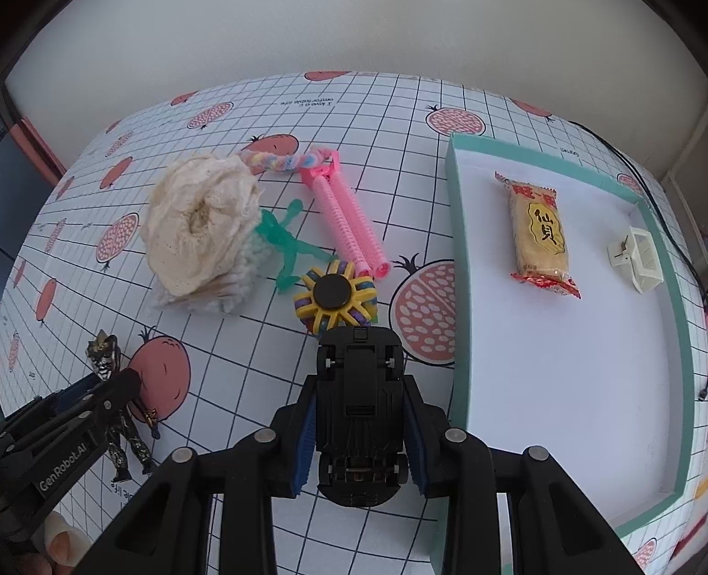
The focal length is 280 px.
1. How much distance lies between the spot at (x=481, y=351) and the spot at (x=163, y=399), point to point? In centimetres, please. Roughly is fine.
Somewhere around 19 centimetres.
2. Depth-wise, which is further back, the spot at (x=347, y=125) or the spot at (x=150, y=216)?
The spot at (x=347, y=125) is further away.
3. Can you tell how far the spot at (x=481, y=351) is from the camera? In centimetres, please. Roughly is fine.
Depth: 13 centimetres.
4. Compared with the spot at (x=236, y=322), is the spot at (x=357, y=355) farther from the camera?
No
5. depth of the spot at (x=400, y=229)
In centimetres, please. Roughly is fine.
Around 17 centimetres.
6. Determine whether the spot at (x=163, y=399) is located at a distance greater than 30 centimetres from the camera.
No
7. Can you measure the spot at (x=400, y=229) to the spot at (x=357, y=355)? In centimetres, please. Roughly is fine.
Best guess: 10 centimetres.
